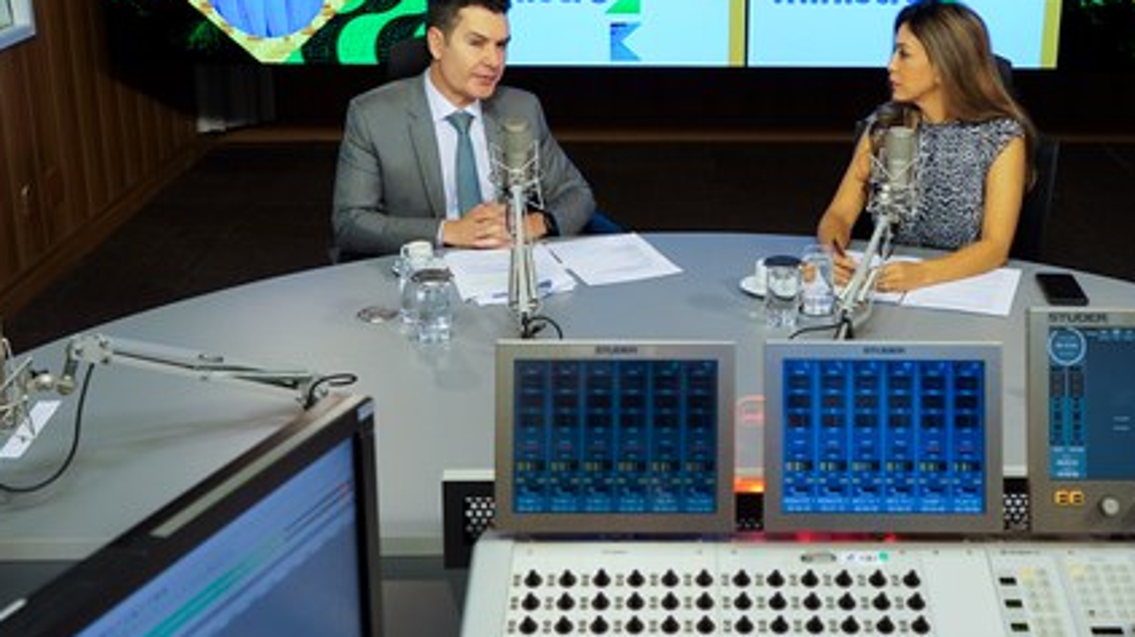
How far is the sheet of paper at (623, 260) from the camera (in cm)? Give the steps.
Endpoints: (548, 245), (682, 272)
Physical span: about 30.4 cm
Span in the image = sqrt((682 - 548)^2 + (272 - 245)^2) = 137 px
Focal length: about 1320 px
Depth = focal length * physical span / span in the image = 1320 * 30.4 / 137 = 292.9 cm
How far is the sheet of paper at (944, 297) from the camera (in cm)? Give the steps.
Endpoints: (876, 301), (1021, 271)
Physical span: about 30.4 cm
Span in the image = sqrt((1021 - 876)^2 + (301 - 271)^2) = 148 px
Depth = focal length * physical span / span in the image = 1320 * 30.4 / 148 = 271.1 cm
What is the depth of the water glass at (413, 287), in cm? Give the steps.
Endpoints: (414, 240), (424, 336)
Physical span: about 19.0 cm
Span in the image = sqrt((424 - 414)^2 + (336 - 240)^2) = 97 px
Depth = focal length * physical span / span in the image = 1320 * 19.0 / 97 = 258.6 cm
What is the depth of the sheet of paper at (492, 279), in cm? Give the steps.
Endpoints: (452, 279), (571, 273)
Physical span: about 25.2 cm
Span in the image = sqrt((571 - 452)^2 + (279 - 273)^2) = 119 px
Depth = focal length * physical span / span in the image = 1320 * 25.2 / 119 = 279.5 cm
